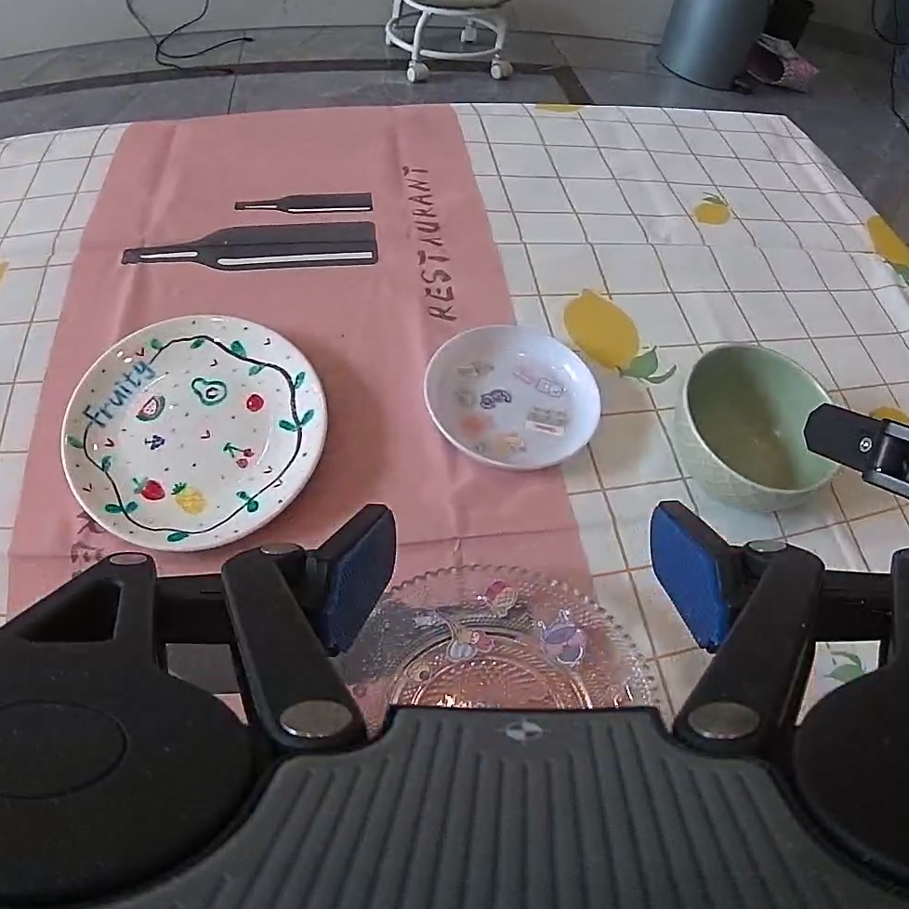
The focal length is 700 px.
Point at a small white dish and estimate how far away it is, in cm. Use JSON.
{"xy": [514, 394], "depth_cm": 40.1}
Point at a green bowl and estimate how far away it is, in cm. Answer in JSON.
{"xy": [757, 440], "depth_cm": 40.1}
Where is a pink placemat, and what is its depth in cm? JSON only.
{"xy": [296, 250], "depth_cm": 45.0}
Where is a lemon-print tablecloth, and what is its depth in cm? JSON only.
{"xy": [704, 250], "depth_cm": 53.1}
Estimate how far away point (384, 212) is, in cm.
49.2
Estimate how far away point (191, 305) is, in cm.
40.3
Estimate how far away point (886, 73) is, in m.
2.19
